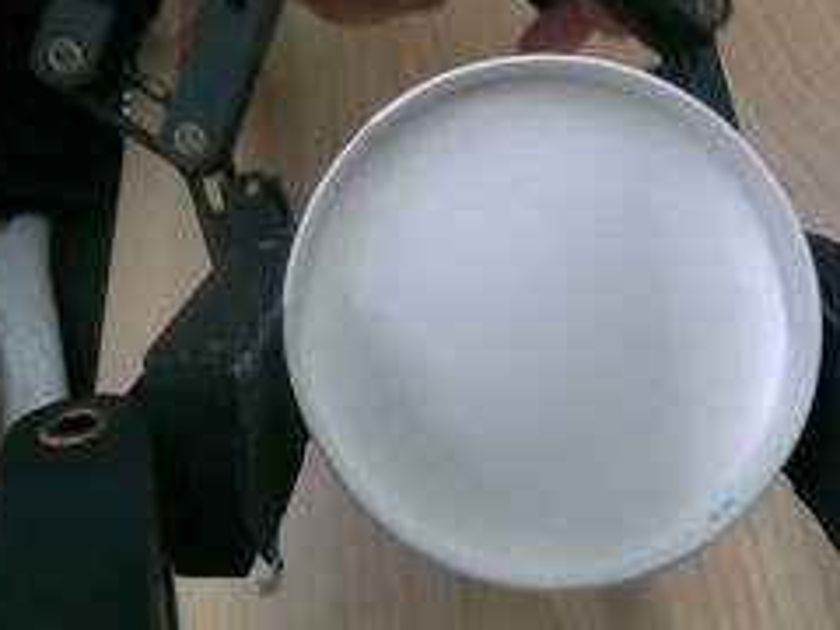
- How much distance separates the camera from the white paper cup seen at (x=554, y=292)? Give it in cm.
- 7.8 centimetres.
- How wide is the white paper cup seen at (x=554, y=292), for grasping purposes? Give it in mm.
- 54 millimetres.
